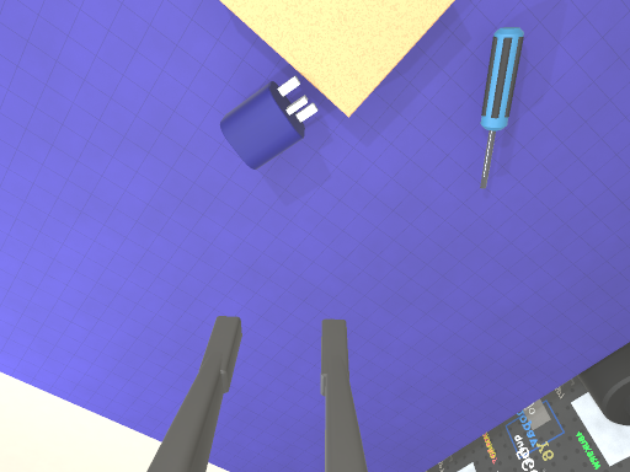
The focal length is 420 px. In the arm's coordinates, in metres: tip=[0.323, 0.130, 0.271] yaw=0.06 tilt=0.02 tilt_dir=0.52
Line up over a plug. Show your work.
Plug: pixel (266, 123)
Spot straight below the gripper: (304, 118)
Gap right in the picture ≈ -0.024 m
Gap up in the picture ≈ 0.003 m
Picture right, in the arm's axes = (cos(yaw), sin(yaw)) = (cos(0.06), sin(0.06)) = (0.998, 0.060)
Picture up, in the arm's axes = (-sin(yaw), cos(yaw)) = (-0.060, 0.998)
Move = gap right × picture right + gap up × picture up = -0.024 × (0.998, 0.060) + 0.003 × (-0.060, 0.998) = (-0.024, 0.002) m
Target = tip + move = (0.323, 0.130) + (-0.024, 0.002) = (0.299, 0.132) m
Distance to move = √((-0.024)² + 0.002²) = 0.024 m
Lined up to begin with (within 0.02 m)? 0.024 ≥ 0.02, so no
